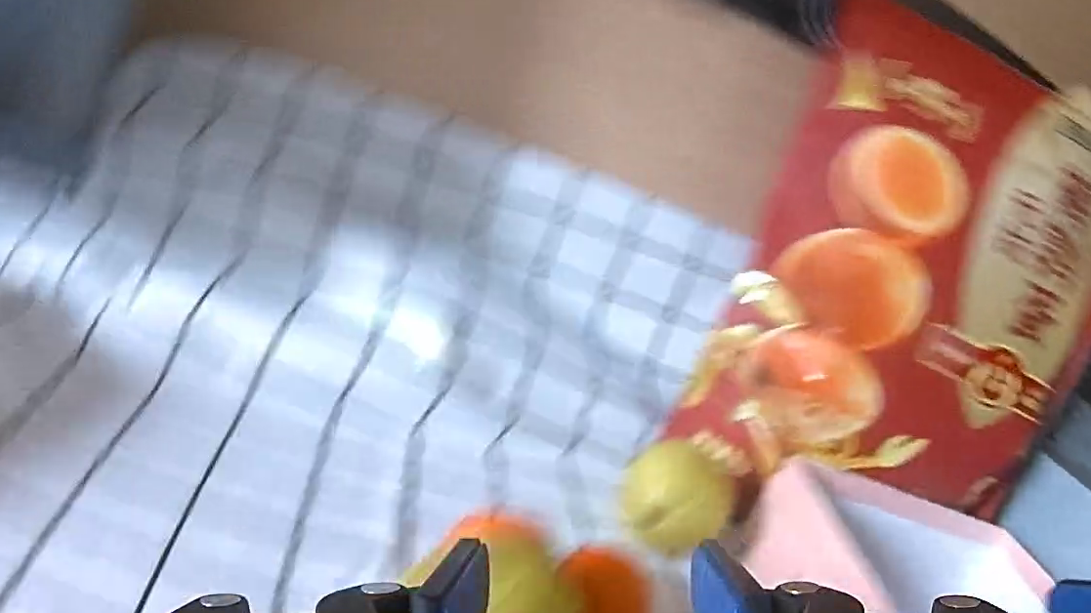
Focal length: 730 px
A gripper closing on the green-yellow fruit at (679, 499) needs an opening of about 6 centimetres.
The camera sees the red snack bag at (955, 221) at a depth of 40 centimetres.
